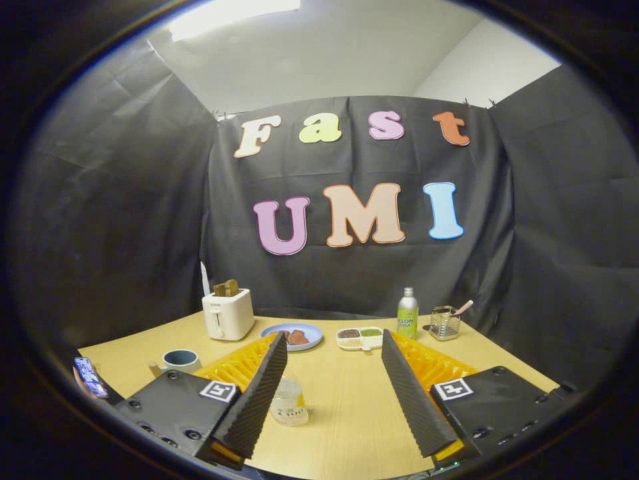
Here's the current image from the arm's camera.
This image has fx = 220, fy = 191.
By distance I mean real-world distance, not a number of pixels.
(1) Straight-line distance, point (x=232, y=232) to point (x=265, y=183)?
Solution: 36.7 cm
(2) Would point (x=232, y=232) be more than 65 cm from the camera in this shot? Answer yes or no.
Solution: Yes
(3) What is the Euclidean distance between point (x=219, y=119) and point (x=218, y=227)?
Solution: 107.1 cm
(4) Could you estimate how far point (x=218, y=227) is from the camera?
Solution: 120.9 cm
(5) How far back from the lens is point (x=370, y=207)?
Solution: 98.6 cm
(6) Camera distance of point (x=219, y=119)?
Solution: 137.2 cm
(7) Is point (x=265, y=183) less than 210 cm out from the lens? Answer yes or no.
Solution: Yes
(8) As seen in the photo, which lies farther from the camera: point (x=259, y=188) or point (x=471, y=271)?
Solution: Point (x=259, y=188)
